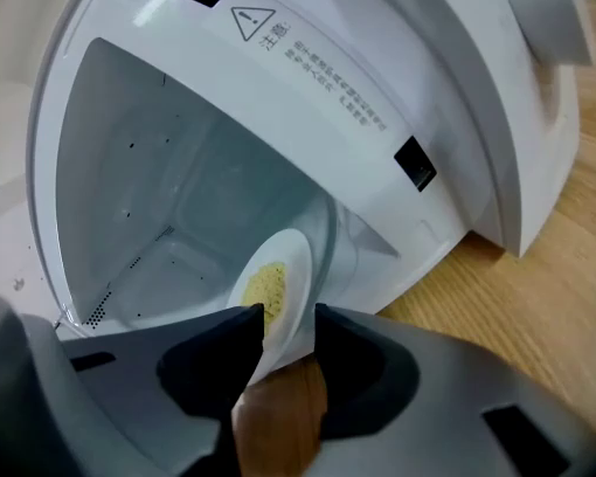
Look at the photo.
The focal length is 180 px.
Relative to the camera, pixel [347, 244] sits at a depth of 12.6 centimetres.
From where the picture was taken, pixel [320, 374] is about 14.1 centimetres away.
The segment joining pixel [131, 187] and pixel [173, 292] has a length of 19.4 centimetres.
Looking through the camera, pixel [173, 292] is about 27.1 centimetres away.
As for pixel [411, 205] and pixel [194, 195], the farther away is pixel [194, 195].
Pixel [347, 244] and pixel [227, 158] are 26.5 centimetres apart.
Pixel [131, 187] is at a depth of 15.9 centimetres.
